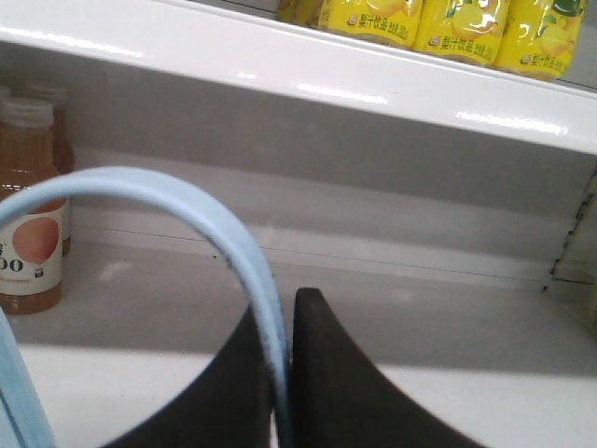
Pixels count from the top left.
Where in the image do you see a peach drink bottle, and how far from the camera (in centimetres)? [28, 234], 43.6 centimeters
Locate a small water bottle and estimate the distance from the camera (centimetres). I'd need a view that shows the small water bottle, and this one doesn't.
